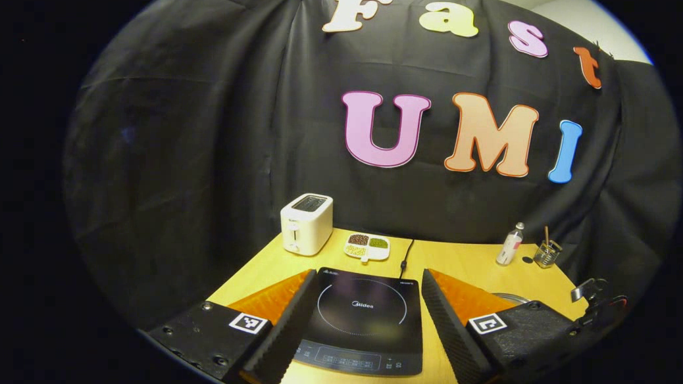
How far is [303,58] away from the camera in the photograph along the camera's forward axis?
2.231 ft

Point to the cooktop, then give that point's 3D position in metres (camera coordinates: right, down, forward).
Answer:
[365, 326], at (0.036, 0.312, 0.345)

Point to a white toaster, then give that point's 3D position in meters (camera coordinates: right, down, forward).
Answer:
(306, 223), at (-0.103, 0.105, 0.601)

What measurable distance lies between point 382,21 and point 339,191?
792 millimetres

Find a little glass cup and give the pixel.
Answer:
[545, 254]

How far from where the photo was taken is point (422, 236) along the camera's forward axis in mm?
775

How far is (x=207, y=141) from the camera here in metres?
0.56

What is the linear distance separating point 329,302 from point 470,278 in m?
0.44

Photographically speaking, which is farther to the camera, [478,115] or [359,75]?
[359,75]

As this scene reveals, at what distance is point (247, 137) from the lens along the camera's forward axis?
28.16 inches

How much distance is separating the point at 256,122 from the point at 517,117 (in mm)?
958

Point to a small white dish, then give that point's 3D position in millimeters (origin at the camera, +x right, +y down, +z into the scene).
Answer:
(367,246), at (87, 217, 713)

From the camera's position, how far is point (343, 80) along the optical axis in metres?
0.65

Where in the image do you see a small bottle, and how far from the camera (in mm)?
(510, 244), 521 mm

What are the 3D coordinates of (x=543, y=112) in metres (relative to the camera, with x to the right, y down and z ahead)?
(0.721, -0.320, 0.436)

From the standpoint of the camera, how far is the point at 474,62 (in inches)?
18.87

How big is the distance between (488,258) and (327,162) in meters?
0.74

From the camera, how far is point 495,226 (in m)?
0.67

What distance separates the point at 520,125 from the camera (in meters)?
0.49

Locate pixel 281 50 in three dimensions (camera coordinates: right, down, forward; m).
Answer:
(-0.289, -0.676, 0.685)

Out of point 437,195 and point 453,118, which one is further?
point 437,195
